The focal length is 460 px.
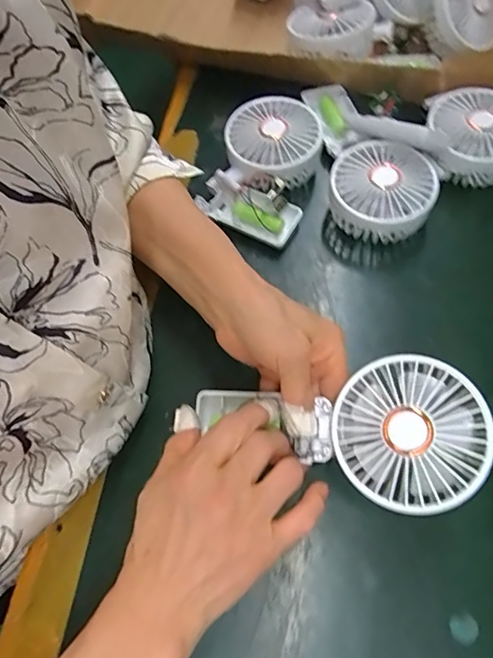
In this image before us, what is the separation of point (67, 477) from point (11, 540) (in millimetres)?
45

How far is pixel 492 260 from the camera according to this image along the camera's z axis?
403mm

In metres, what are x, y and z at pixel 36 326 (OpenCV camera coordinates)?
(-0.119, -0.001, 0.259)

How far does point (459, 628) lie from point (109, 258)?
314 millimetres

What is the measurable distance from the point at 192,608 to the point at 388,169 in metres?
0.35

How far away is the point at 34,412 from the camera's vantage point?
0.868 feet

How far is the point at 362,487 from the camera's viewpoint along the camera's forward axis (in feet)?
0.87

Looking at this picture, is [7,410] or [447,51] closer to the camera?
[7,410]

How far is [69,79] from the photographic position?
0.744 feet

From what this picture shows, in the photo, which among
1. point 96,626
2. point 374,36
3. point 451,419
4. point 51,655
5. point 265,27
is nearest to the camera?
point 96,626

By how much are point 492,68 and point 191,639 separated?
51.8cm

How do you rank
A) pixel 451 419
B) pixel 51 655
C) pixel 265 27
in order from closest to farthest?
pixel 451 419, pixel 51 655, pixel 265 27

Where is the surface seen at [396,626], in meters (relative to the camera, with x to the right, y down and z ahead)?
(0.095, 0.188, 0.289)

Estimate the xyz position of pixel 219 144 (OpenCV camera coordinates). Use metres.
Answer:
(-0.028, -0.191, 0.475)

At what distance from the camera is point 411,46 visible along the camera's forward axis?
19.66 inches

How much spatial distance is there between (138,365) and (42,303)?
9.7cm

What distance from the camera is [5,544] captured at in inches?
9.51

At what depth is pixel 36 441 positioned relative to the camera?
0.26 meters

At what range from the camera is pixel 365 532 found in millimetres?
305

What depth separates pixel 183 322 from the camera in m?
0.39

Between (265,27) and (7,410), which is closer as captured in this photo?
(7,410)

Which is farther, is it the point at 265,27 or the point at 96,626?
the point at 265,27

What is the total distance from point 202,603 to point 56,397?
0.14m
